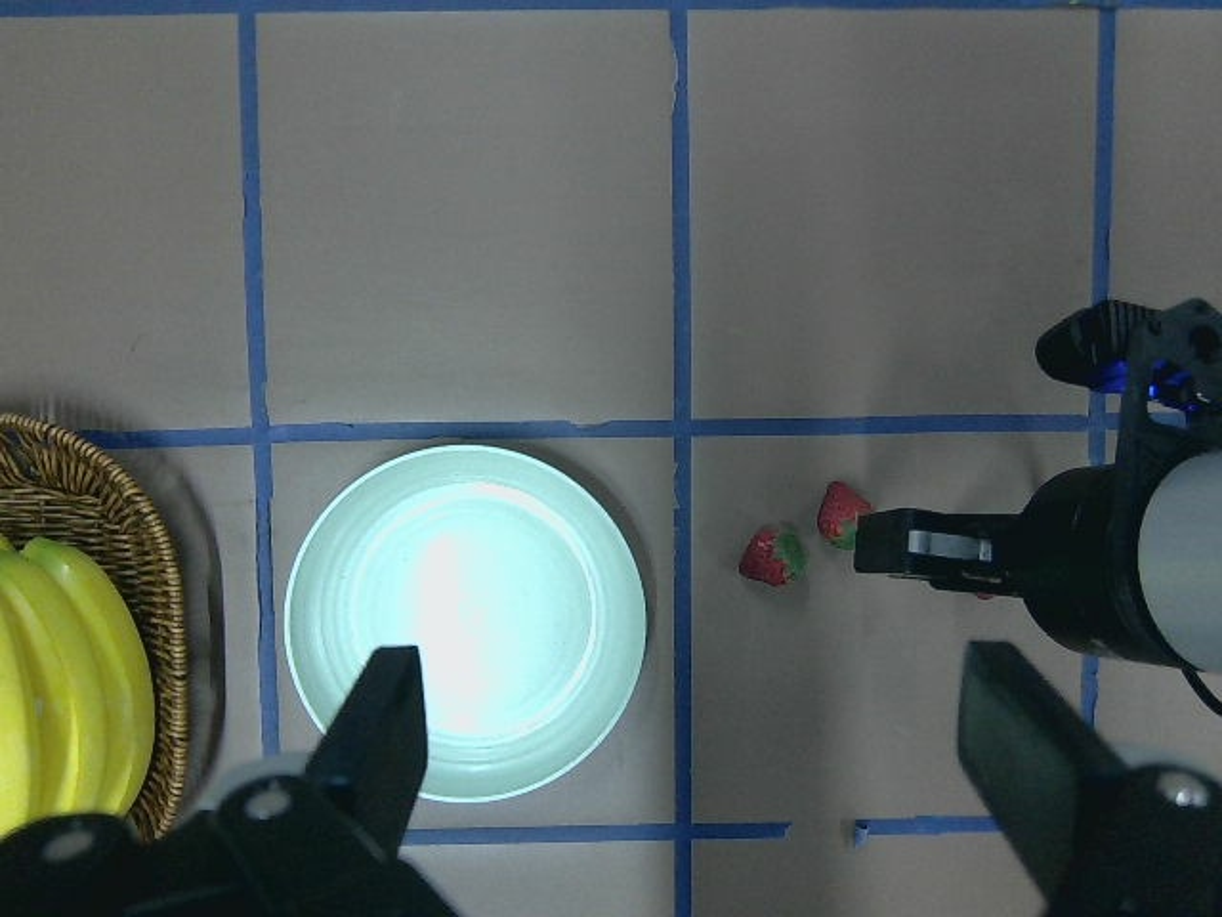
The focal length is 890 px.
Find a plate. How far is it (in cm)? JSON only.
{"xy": [472, 554], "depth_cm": 50.3}
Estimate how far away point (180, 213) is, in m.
0.496
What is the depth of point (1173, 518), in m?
0.277
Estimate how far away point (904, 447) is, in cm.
51.2
